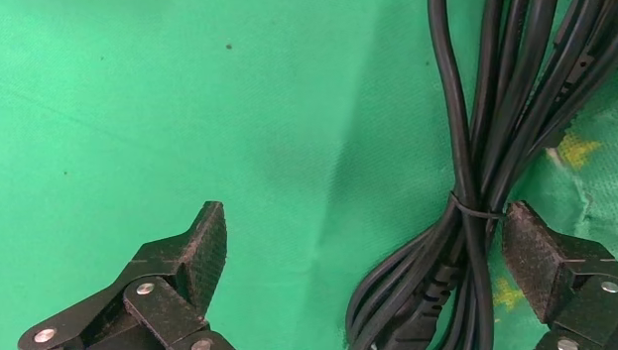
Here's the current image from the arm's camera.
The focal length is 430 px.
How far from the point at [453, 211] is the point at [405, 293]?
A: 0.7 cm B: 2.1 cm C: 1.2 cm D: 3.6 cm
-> D
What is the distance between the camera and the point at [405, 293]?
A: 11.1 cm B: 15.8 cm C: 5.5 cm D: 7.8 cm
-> B
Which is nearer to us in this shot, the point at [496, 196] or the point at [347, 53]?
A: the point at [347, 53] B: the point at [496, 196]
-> B
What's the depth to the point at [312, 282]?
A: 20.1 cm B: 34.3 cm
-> A
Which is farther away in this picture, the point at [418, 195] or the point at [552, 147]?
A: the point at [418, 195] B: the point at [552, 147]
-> A
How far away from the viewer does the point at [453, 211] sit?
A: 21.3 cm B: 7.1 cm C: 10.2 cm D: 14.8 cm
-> D
